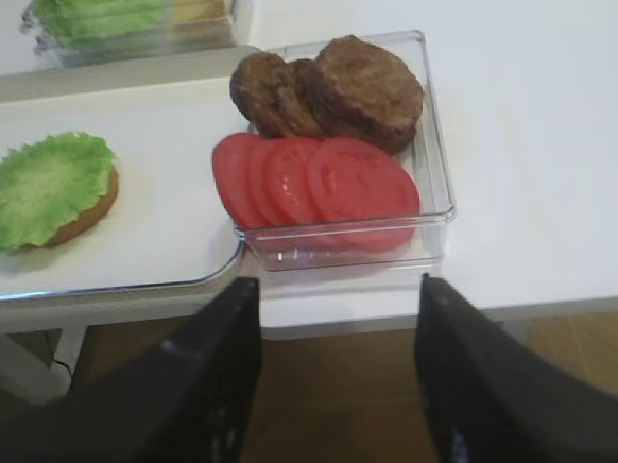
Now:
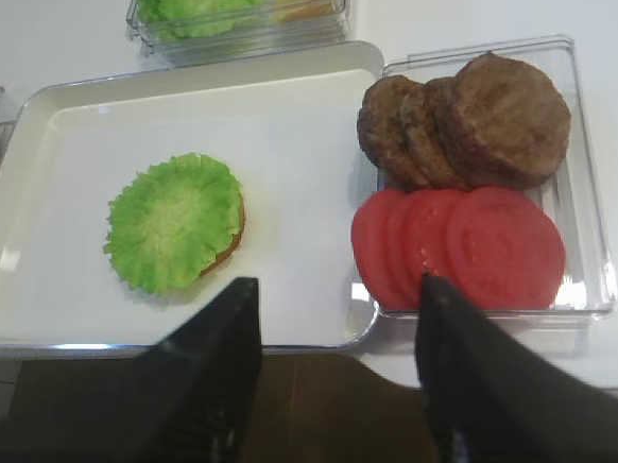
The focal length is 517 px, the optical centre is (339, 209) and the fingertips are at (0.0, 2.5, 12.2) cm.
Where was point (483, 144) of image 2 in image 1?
[342, 94]
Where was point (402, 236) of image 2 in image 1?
[265, 168]
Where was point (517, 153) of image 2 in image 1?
[374, 108]
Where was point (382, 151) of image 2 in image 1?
[251, 101]
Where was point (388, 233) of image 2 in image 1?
[250, 164]
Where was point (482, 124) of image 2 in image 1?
[342, 81]
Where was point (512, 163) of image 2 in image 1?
[368, 113]
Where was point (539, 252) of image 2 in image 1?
[396, 196]
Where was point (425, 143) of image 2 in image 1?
[293, 100]
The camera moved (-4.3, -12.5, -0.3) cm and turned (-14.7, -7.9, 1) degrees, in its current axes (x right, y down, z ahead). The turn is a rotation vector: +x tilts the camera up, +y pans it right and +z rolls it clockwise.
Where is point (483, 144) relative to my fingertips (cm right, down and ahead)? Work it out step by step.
In image 1: (342, 94)
Lens distortion: small
With the camera's turn undone = (342, 94) rotated by (14.7, 7.9, -1) degrees = (415, -60)
Shift in y = -60 − 144 = -204 px
Pixels from centre = -60 − 209 = -269 px
Depth = (focal length × move down − pixels from centre × move ahead) ÷ shift = (517 × (-12.5) − (-269) × (-0.3)) ÷ (-204) = (-6462.5 − 80.7) ÷ (-204) = -6543.2 ÷ (-204) = 32.1 cm
Right of the camera = (x − centre x) × depth ÷ focal length = (483 − 339) × 32.1 ÷ 517 = 8.9 cm
Down from the camera = (y − centre y) × depth ÷ focal length = (144 − 209) × 32.1 ÷ 517 = -4.0 cm
Offset = (right, down, depth) − fingertips = (8.9, -4.0, 32.1) − (0.0, 2.5, 12.2) = (8.9, -6.5, 19.9) cm
Between the fingers? no
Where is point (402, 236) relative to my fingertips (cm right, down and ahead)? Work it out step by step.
In image 1: (265, 168)
Lens distortion: small
With the camera's turn undone = (265, 168) rotated by (14.7, 7.9, -1) degrees = (333, 30)
Shift in y = 30 − 236 = -206 px
Pixels from centre = 30 − 209 = -179 px
Depth = (focal length × move down − pixels from centre × move ahead) ÷ shift = (517 × (-12.5) − (-179) × (-0.3)) ÷ (-206) = (-6462.5 − 53.7) ÷ (-206) = -6516.2 ÷ (-206) = 31.6 cm
Right of the camera = (x − centre x) × depth ÷ focal length = (402 − 339) × 31.6 ÷ 517 = 3.9 cm
Down from the camera = (y − centre y) × depth ÷ focal length = (236 − 209) × 31.6 ÷ 517 = 1.7 cm
Offset = (right, down, depth) − fingertips = (3.9, 1.7, 31.6) − (0.0, 2.5, 12.2) = (3.9, -0.8, 19.4) cm
Between the fingers? no
